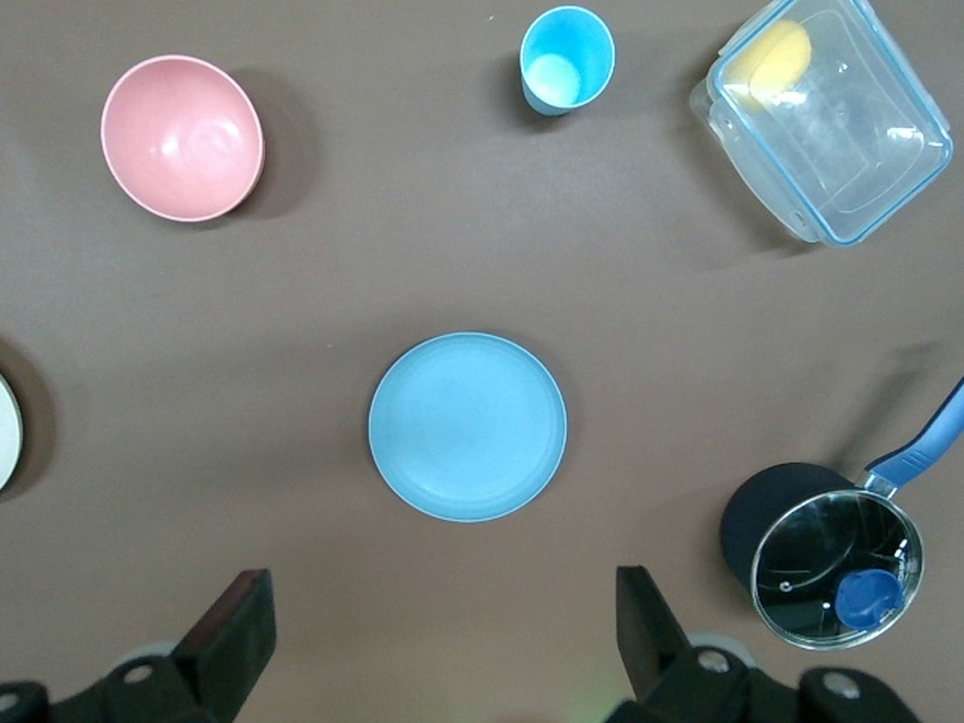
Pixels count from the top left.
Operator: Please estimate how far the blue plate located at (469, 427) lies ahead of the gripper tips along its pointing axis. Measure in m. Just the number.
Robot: 0.437
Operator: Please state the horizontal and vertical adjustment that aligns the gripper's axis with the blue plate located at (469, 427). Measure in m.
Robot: 0.002 to the left, then 0.056 down
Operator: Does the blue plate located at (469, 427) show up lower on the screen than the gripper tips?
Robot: no
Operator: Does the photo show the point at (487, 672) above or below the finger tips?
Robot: below
